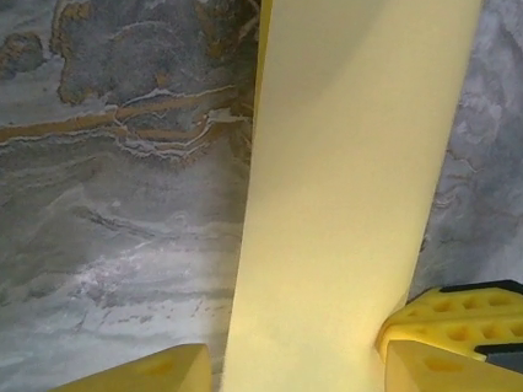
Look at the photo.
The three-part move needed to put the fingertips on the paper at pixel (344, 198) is 1.5 centimeters to the right, 0.4 centimeters up and 6.4 centimeters forward.
